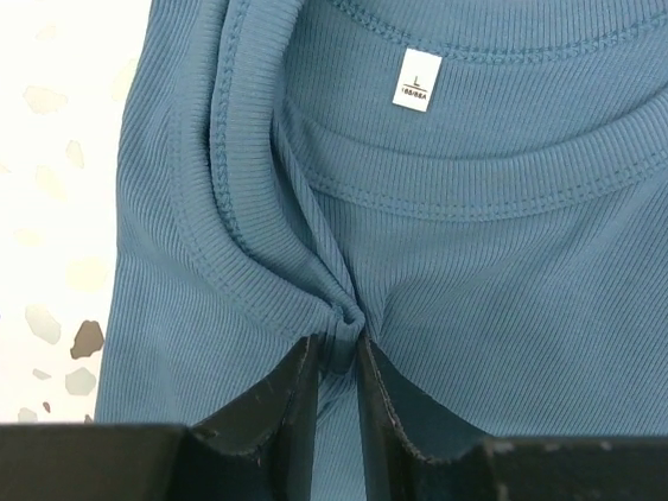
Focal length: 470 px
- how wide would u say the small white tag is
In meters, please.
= 0.010
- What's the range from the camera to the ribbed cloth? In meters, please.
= 0.145
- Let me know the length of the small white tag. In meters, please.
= 0.016
